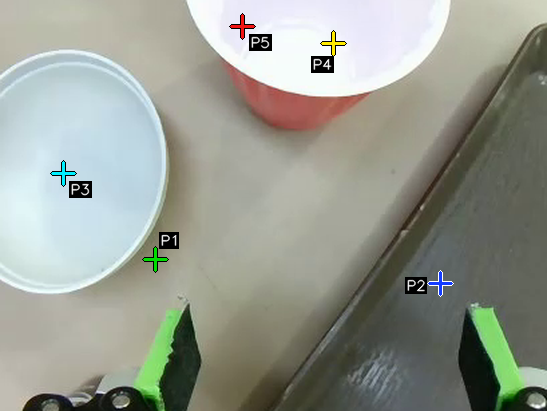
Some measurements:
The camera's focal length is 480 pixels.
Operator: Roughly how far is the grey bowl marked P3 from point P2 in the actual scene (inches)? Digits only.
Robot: 8
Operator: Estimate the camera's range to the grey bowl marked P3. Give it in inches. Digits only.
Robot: 10
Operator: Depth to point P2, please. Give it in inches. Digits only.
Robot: 10
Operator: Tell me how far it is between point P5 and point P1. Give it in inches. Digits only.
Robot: 5
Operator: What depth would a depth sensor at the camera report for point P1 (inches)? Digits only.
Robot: 10
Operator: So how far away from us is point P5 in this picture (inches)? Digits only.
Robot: 9
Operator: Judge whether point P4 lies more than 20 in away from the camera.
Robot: nope
